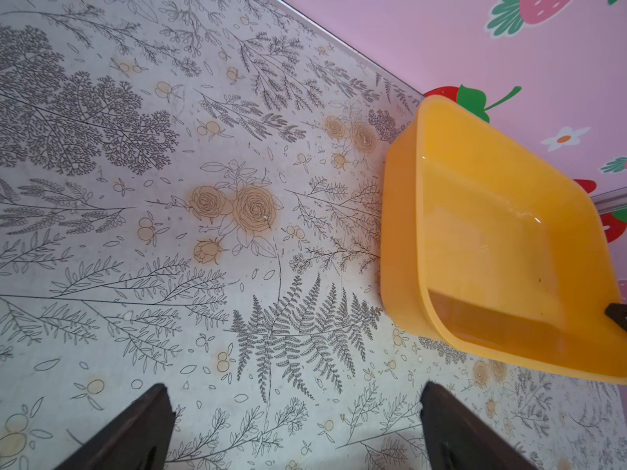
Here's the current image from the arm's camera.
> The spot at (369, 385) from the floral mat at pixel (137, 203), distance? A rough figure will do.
~25 cm
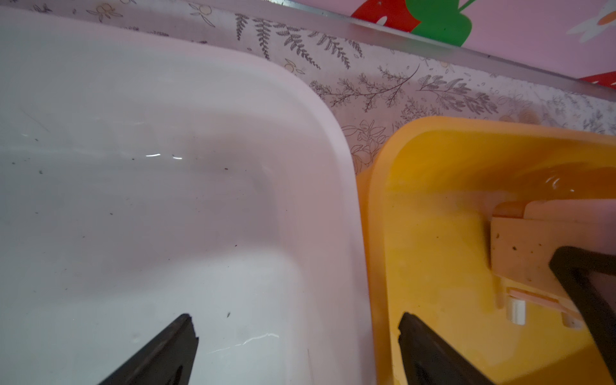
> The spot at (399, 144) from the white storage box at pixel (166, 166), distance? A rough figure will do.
~14 cm
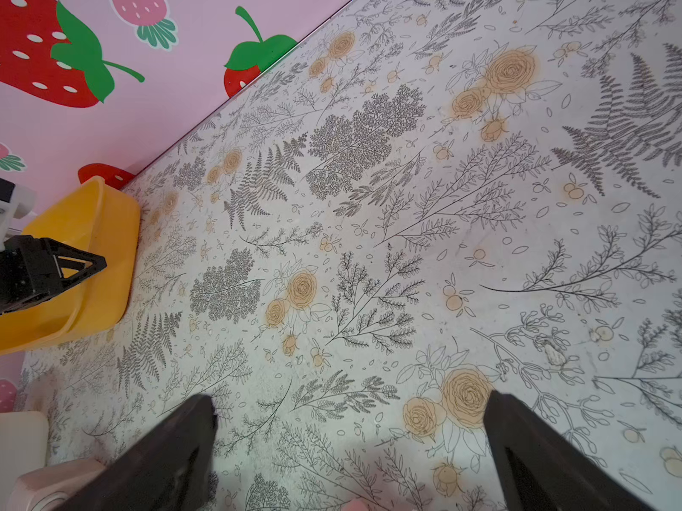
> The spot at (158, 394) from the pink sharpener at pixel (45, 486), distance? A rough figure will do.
~14 cm
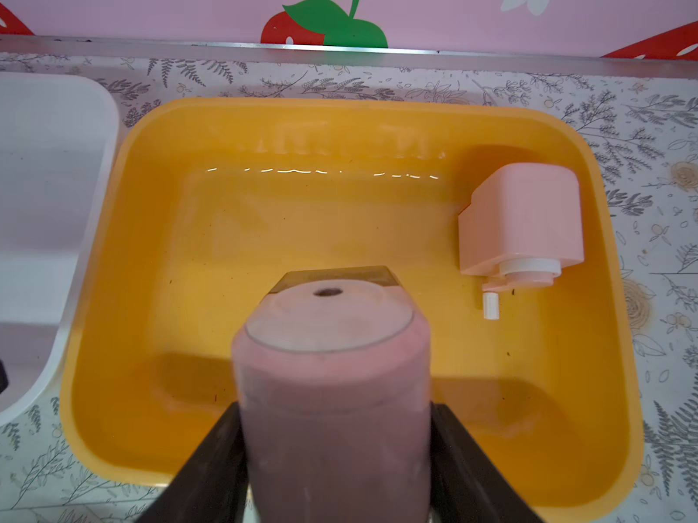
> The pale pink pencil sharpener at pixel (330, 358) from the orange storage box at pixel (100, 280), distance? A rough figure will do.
~21 cm
